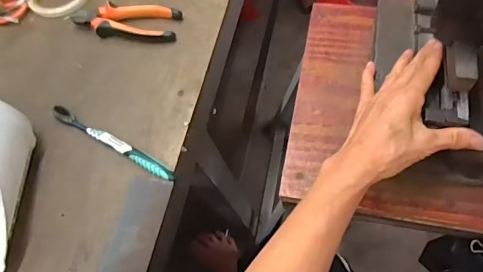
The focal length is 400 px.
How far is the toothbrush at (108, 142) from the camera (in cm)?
47.8
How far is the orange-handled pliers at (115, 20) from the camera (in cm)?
56.2
